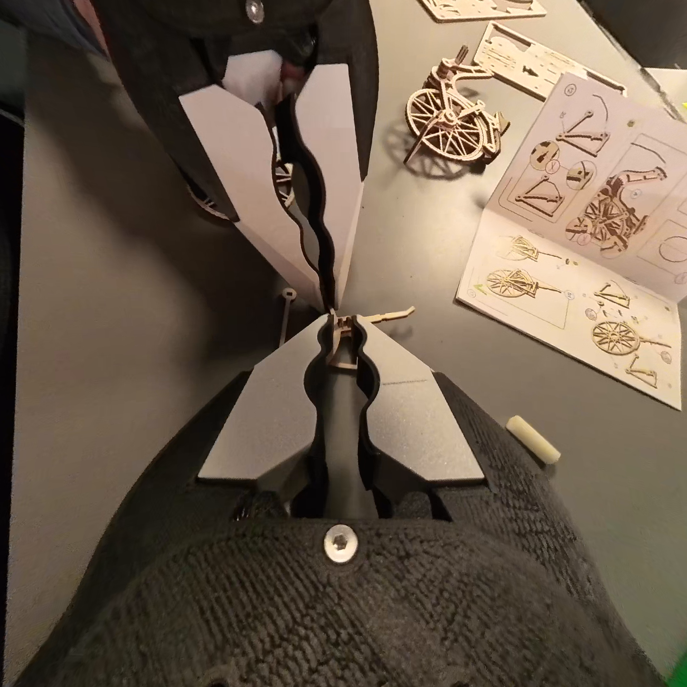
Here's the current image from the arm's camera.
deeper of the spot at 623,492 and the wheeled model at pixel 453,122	wheeled model at pixel 453,122
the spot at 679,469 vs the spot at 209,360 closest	spot at 209,360
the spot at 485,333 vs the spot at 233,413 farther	spot at 485,333
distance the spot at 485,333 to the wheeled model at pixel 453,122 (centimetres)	16.3
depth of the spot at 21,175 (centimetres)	24.3
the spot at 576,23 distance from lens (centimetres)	34.9
